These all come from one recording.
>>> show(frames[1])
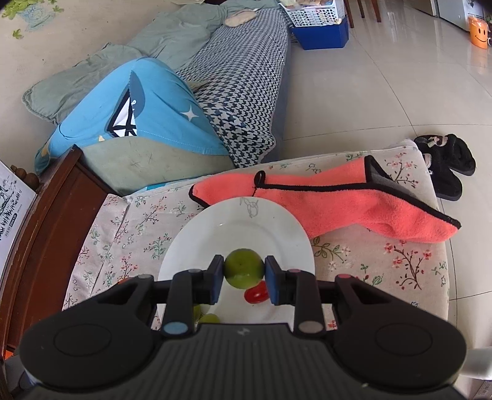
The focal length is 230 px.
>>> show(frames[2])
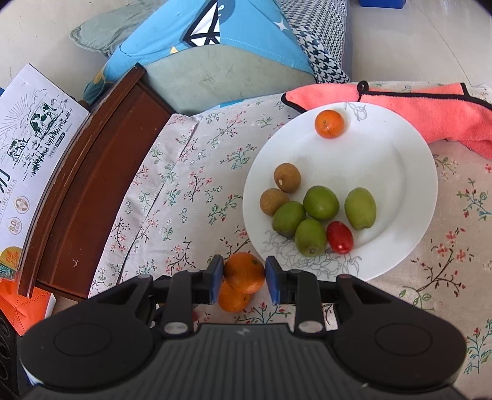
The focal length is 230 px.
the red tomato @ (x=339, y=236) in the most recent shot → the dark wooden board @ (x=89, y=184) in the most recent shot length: 39 centimetres.
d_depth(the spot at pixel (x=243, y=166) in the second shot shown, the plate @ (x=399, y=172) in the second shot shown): 13 centimetres.
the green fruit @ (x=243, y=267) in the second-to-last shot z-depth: 13 centimetres.
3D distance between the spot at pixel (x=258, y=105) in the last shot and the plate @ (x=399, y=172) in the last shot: 26 centimetres.
